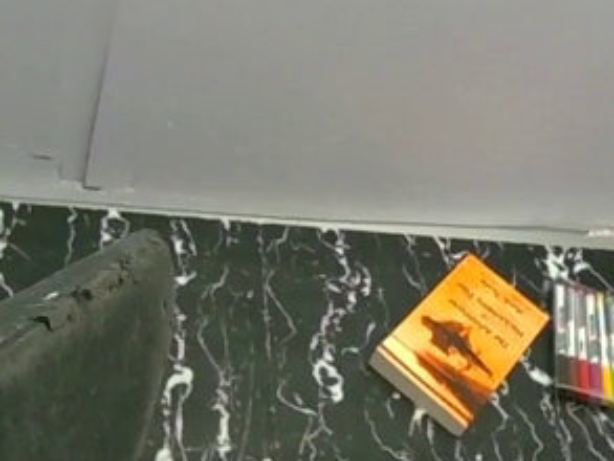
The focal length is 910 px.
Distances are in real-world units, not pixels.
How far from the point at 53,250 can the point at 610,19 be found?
0.553 m

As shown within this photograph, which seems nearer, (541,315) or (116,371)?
(116,371)

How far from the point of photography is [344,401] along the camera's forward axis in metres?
0.816

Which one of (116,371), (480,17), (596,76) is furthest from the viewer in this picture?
(596,76)

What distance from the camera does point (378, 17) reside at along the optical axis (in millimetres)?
796

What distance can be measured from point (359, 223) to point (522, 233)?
0.652 feet

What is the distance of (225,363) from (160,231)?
0.152 metres

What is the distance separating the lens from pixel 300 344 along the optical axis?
0.844 meters

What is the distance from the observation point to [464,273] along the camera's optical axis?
0.923m

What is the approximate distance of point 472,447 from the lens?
2.679 ft

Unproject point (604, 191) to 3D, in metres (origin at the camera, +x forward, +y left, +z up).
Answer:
(1.021, -0.348, 0.044)

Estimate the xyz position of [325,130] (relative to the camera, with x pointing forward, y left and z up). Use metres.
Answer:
(0.889, -0.021, 0.098)

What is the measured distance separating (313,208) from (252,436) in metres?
0.265

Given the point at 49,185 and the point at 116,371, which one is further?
the point at 49,185

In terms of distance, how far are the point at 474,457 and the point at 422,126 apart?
32.0cm

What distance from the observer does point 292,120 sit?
874mm

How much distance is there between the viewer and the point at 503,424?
2.759 feet

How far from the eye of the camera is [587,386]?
0.879m

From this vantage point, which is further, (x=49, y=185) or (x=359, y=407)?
(x=49, y=185)

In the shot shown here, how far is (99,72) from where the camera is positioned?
2.645 feet

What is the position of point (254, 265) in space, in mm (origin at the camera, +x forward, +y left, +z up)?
(892, 46, -31)

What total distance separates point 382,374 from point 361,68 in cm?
28.1

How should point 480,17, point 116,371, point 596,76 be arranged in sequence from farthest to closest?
point 596,76 → point 480,17 → point 116,371
